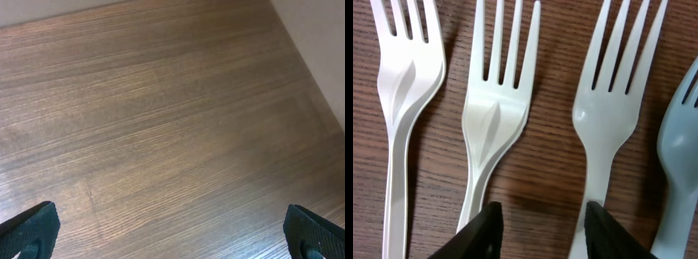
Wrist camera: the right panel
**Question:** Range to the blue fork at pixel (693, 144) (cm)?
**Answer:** 8.8 centimeters

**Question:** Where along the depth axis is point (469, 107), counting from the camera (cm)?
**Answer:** 10.0 centimeters

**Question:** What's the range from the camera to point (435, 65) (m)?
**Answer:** 0.098 meters

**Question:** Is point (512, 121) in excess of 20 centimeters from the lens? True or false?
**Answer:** False

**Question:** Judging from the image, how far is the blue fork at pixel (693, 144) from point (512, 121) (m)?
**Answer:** 0.074 meters

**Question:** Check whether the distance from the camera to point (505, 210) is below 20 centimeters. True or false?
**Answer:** True

